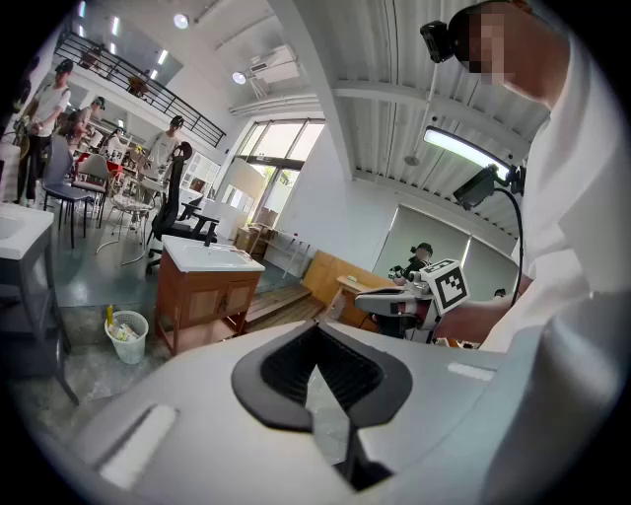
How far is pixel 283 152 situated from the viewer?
4118mm

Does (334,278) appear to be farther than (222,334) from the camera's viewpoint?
Yes

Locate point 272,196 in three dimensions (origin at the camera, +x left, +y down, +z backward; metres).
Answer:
(1.213, -1.552, -4.030)

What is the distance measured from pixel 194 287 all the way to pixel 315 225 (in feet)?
9.235

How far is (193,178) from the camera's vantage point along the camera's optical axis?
3.466m

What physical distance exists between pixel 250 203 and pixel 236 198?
17.51 inches

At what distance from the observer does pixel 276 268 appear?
3.144 meters

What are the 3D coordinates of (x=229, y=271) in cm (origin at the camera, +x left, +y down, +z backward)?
(50.9, 12.4, -80.8)

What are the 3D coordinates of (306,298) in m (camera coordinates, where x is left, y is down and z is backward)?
(0.166, 0.888, -2.697)

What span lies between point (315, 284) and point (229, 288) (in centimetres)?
231.0

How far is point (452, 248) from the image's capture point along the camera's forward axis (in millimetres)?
2410

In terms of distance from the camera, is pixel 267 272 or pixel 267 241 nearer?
pixel 267 272

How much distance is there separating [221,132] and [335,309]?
7631 mm

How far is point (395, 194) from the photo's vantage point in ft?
9.173

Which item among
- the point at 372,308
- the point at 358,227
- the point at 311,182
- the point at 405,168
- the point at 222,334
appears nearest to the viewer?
the point at 372,308

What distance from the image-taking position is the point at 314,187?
336.9 centimetres

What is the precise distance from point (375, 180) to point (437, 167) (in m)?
1.272

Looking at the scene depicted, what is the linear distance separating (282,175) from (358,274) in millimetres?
3472

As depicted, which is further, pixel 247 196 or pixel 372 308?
pixel 247 196

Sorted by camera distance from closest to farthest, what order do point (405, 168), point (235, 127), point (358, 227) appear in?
point (405, 168) < point (358, 227) < point (235, 127)

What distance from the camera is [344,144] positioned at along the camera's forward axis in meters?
2.026

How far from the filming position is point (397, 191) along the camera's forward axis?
9.003 ft

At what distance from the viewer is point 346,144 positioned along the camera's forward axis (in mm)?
2053
